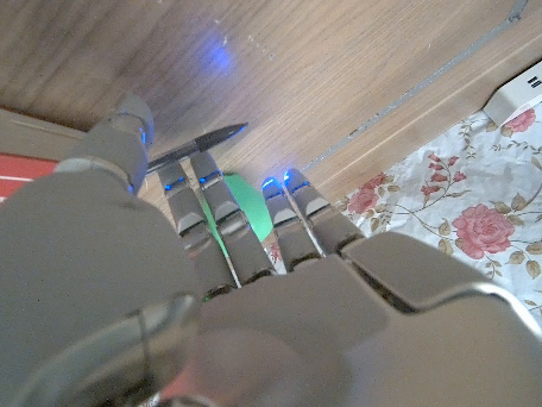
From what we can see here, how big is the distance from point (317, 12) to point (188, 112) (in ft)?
0.33

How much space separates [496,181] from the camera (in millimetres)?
491

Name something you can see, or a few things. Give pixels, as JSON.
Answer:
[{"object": "pencil", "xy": [199, 141]}]

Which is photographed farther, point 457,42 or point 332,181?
point 332,181

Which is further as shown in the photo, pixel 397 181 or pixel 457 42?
pixel 397 181

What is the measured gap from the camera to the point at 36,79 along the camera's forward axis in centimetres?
12.0

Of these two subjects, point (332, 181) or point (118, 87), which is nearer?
point (118, 87)

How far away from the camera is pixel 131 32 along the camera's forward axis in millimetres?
126

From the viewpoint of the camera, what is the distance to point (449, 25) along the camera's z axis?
0.826 ft

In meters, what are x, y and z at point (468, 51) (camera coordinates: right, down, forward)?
(0.217, -0.153, 0.313)

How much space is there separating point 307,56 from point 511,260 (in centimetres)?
46.8

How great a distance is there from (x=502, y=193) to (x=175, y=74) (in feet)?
1.83

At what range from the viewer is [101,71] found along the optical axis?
0.13 m

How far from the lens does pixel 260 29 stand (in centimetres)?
15.9

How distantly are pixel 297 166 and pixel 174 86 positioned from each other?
20.4 centimetres

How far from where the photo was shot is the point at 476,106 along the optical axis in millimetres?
503

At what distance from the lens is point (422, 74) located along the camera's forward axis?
0.30m

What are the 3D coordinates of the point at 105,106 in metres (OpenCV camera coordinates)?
(-0.095, -0.051, 0.148)
